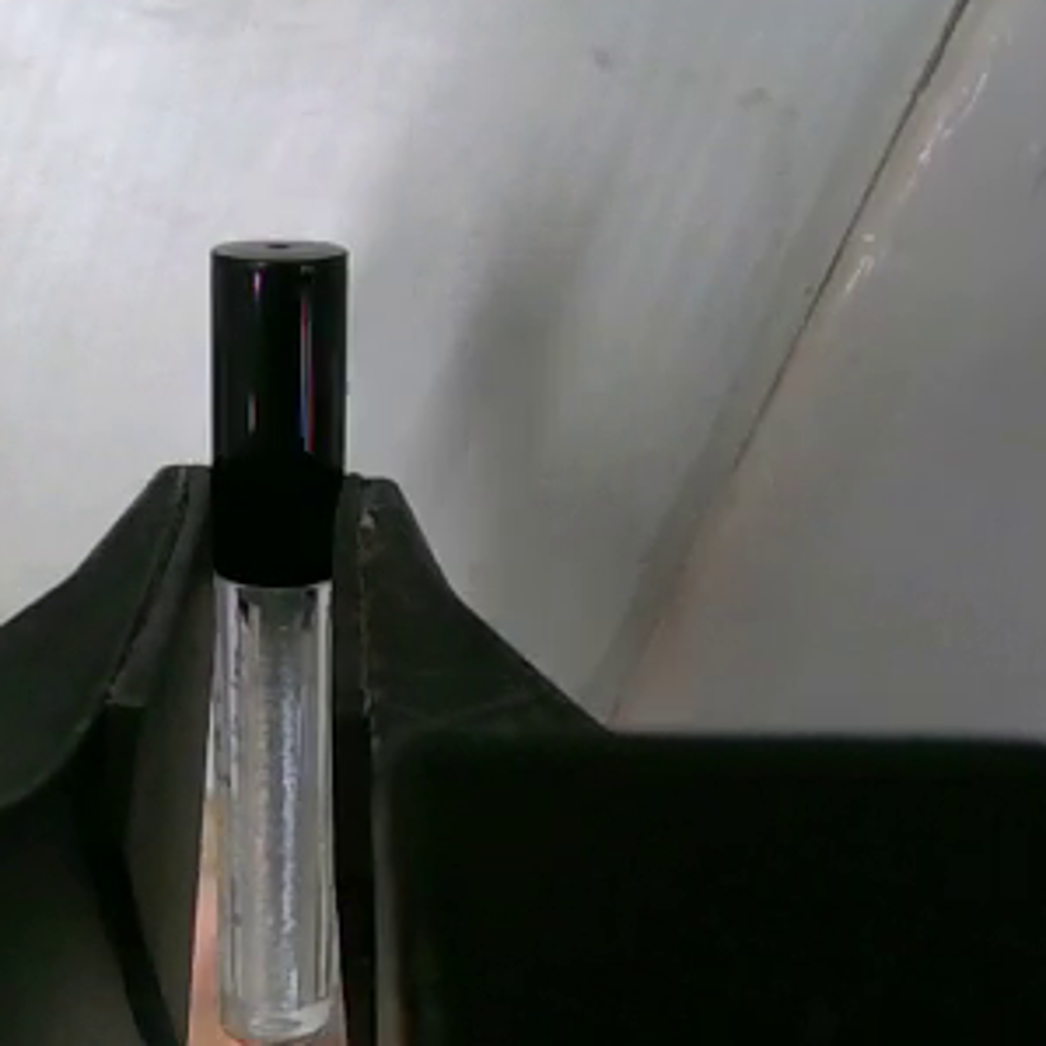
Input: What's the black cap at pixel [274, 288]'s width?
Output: about 0.5 inches
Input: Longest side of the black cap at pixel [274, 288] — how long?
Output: about 1.4 inches
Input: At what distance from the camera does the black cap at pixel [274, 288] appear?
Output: about 5.2 inches
